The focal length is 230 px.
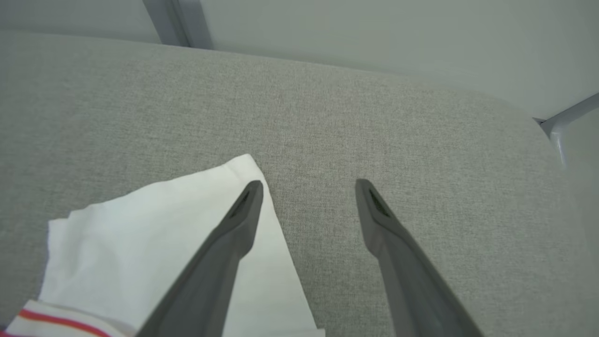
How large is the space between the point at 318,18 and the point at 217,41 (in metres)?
0.221

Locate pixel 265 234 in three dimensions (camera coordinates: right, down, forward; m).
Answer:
(-0.021, 0.042, 0.146)

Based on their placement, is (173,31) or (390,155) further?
(173,31)

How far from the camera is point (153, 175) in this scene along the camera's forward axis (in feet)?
0.490

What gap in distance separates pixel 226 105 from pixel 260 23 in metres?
0.344

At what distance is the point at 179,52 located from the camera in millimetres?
204

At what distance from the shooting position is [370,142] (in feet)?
0.616

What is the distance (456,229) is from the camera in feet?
0.558

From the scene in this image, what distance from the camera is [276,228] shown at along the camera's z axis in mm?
148

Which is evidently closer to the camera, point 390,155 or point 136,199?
point 136,199

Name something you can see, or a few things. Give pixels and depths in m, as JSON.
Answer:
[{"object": "white sleeve", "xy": [155, 234], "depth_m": 0.136}]

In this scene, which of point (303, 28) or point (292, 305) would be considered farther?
point (303, 28)

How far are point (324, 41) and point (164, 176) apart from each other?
431 millimetres

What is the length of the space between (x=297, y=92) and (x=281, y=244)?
0.128 meters

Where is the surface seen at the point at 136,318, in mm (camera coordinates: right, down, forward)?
(-87, 81, 120)

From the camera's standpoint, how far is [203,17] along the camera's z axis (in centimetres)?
43.9

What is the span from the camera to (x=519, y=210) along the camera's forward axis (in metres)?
0.188

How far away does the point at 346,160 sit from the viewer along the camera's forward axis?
0.177 m
